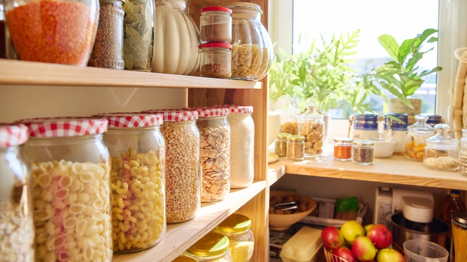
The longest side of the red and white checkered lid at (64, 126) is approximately 106 mm.
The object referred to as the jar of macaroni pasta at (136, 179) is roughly 191 mm long.
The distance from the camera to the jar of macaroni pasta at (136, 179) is 778 mm.
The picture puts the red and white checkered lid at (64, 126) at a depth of 657 mm.
